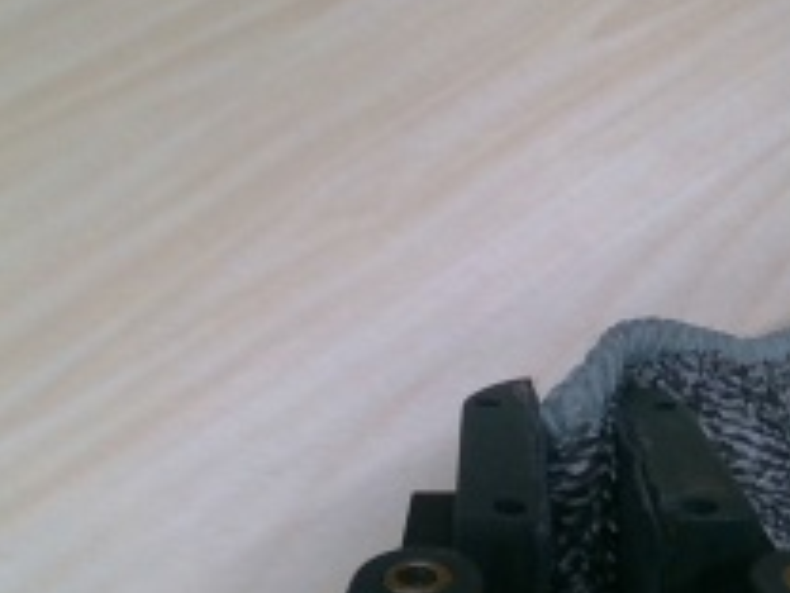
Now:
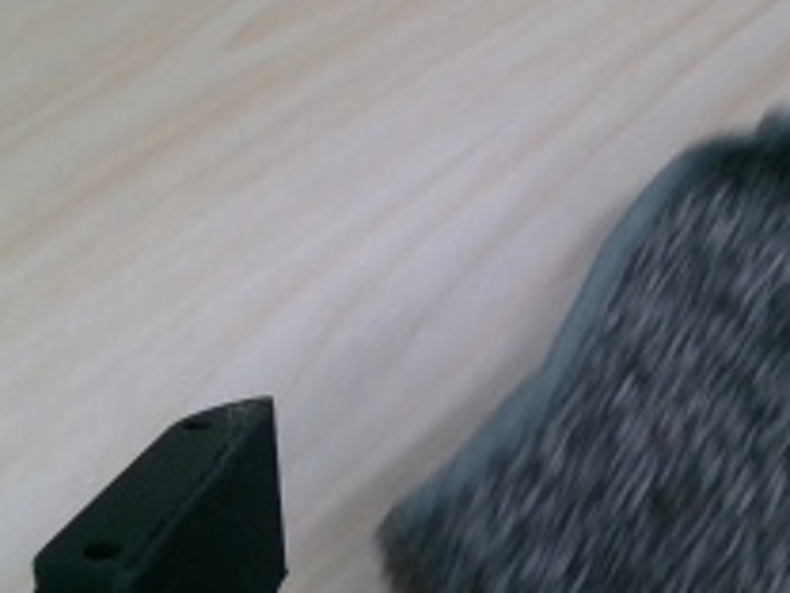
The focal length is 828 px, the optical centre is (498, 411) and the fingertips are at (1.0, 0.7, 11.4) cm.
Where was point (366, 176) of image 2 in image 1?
[725, 141]
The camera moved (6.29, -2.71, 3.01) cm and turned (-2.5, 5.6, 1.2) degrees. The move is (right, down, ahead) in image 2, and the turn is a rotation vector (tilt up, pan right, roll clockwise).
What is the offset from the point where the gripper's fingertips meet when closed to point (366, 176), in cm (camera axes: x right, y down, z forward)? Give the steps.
Match in image 1: (725, 141)
Lens distortion: small
With the camera's turn undone = (725, 141) rotated by (2.5, -5.6, -1.2) degrees = (637, 103)
Parallax in x = 637 − 366 = 271 px
Pixels from centre = 637 − 498 = 139 px
Depth = (focal length × move right − pixels from centre × move ahead) ÷ parallax = (828 × 6.29 − 139 × 3.01) ÷ 271 = (5208.12 − 418.39) ÷ 271 = 4789.73 ÷ 271 = 17.7 cm
Right of the camera = (x − centre x) × depth ÷ focal length = (366 − 498) × 17.7 ÷ 828 = -2.8 cm
Down from the camera = (y − centre y) × depth ÷ focal length = (176 − 411) × 17.7 ÷ 828 = -5.0 cm
Offset = (right, down, depth) − fingertips = (-2.8, -5.0, 17.7) − (1.0, 0.7, 11.4) = (-3.8, -5.7, 6.3) cm
Between the fingers? no
